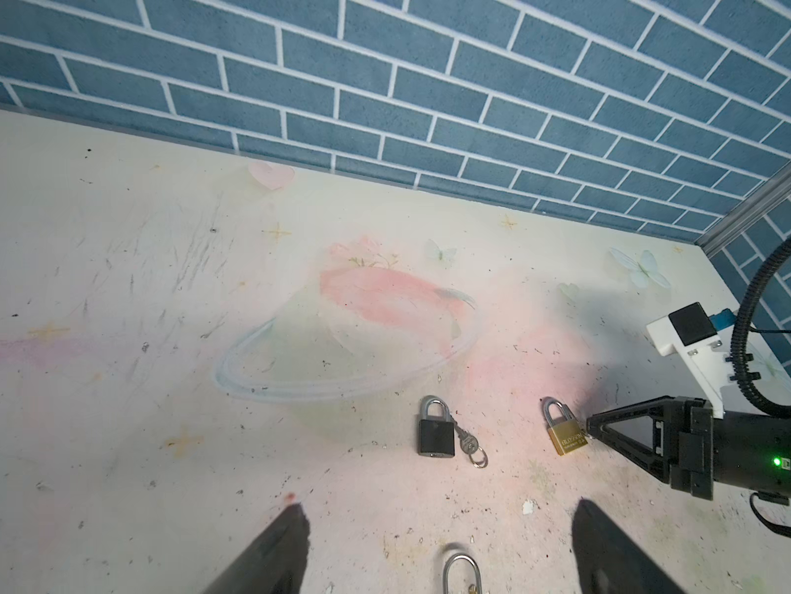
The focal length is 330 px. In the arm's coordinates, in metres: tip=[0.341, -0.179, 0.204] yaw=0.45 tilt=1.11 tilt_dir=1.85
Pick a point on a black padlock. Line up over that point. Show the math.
Black padlock: at (435, 436)
Where the gripper would land: (344, 557)
Offset right in the image ≈ 0.066 m
Offset up in the image ≈ 0.084 m
Image right, in the arm's axes = (cos(yaw), sin(yaw)) = (cos(0.45), sin(0.45)) = (0.900, 0.435)
Image up, in the arm's axes = (-sin(yaw), cos(yaw)) = (-0.435, 0.900)
Move = offset right × image right + offset up × image up = 0.066 × (0.900, 0.435) + 0.084 × (-0.435, 0.900) = (0.023, 0.104) m
Target = tip + move = (0.341, -0.179) + (0.023, 0.104) = (0.364, -0.075) m
Length of the move = √(0.023² + 0.104²) = 0.107 m
Already lined up (within 0.02 m)? 0.107 ≥ 0.02, so no
